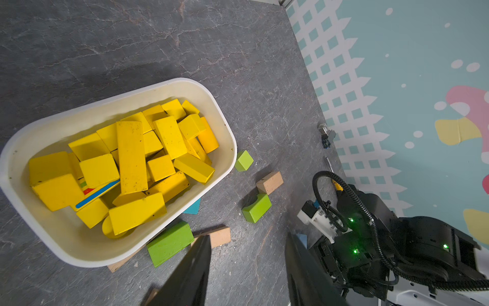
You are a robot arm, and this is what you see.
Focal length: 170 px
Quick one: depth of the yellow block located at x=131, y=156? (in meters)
0.23
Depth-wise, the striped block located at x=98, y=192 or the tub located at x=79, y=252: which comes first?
tub
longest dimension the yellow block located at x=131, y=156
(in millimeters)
91
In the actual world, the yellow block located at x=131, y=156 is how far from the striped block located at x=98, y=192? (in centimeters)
5
